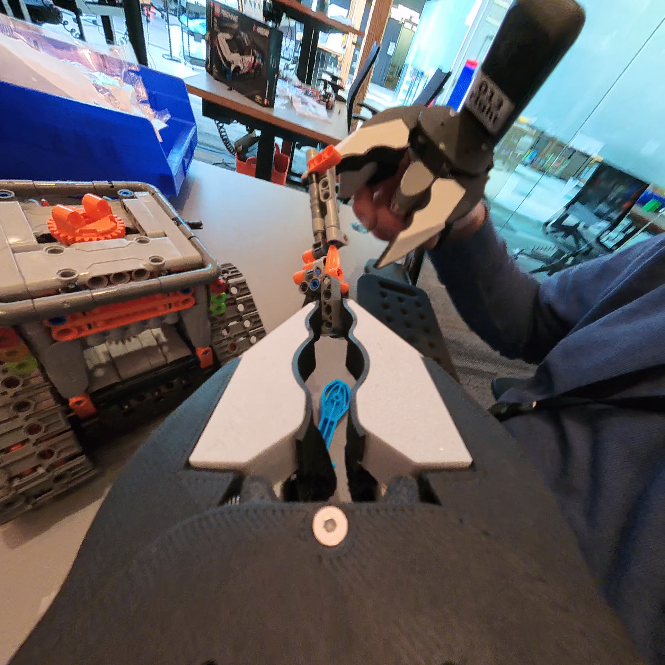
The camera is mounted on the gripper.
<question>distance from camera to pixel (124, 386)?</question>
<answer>16.4 centimetres</answer>
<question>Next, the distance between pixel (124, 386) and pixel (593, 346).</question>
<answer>37.2 centimetres</answer>
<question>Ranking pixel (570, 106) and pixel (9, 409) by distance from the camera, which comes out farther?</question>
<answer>pixel (570, 106)</answer>
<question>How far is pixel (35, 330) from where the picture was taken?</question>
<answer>10.7 centimetres</answer>
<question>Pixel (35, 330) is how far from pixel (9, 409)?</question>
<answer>5.2 centimetres</answer>
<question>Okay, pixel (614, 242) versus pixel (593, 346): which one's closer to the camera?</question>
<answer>pixel (593, 346)</answer>
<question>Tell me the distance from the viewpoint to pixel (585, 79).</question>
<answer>243.1 centimetres</answer>
